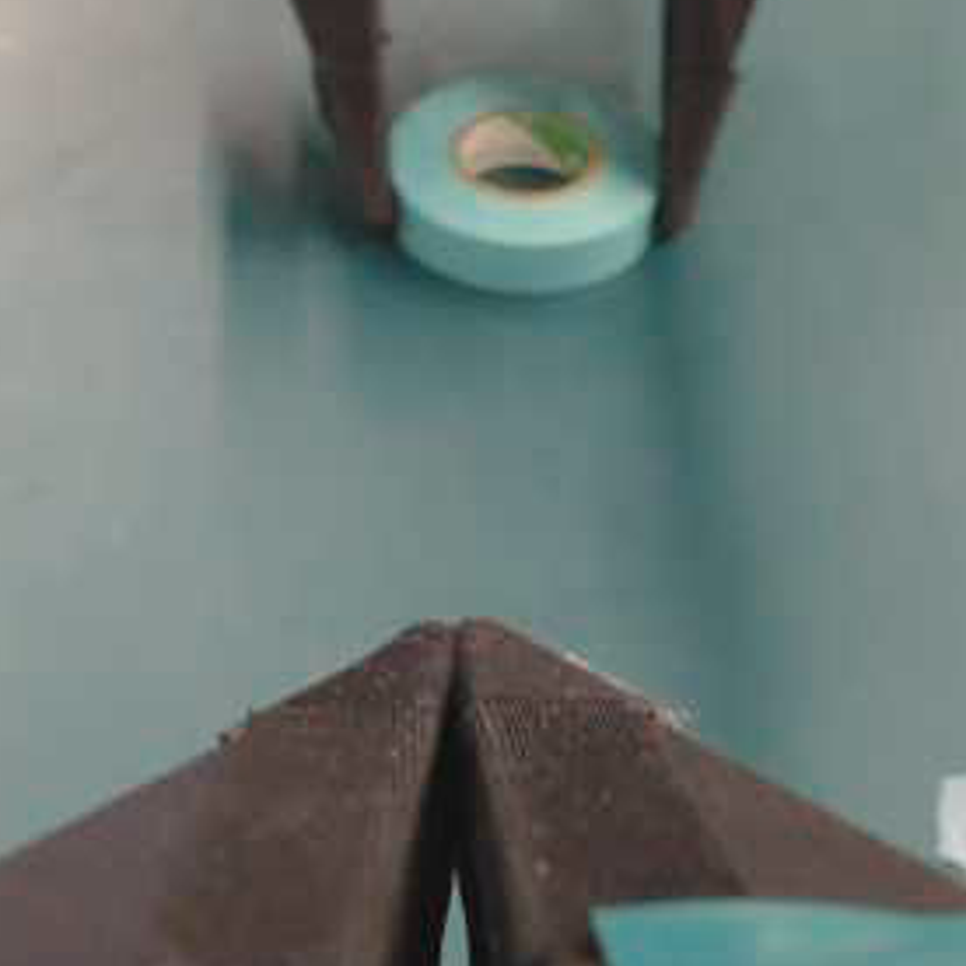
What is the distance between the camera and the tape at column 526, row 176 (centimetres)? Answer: 42.7 centimetres
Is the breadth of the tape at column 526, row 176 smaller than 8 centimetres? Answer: yes
